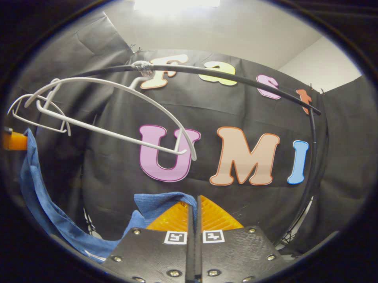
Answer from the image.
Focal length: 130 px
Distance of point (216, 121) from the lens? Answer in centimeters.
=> 55.4 centimeters
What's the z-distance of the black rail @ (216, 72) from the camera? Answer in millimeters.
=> 214 millimeters
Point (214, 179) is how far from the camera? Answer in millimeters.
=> 497 millimeters
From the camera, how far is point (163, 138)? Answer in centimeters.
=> 56.6 centimeters
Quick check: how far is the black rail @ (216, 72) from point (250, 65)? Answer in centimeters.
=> 82.6 centimeters
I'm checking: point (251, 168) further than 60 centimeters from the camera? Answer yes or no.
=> no
